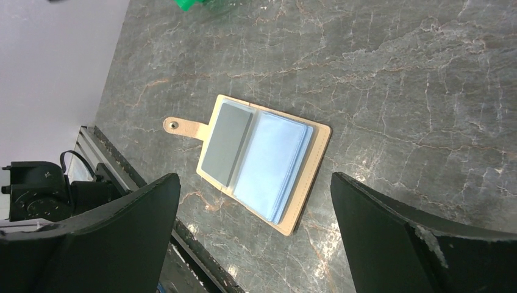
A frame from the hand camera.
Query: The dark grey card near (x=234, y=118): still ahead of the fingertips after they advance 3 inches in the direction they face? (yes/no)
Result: Yes
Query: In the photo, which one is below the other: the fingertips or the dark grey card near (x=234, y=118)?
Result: The fingertips
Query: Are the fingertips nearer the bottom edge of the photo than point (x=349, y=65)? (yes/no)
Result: Yes
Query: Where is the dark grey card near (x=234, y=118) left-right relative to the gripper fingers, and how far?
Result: 2.5 centimetres to the left
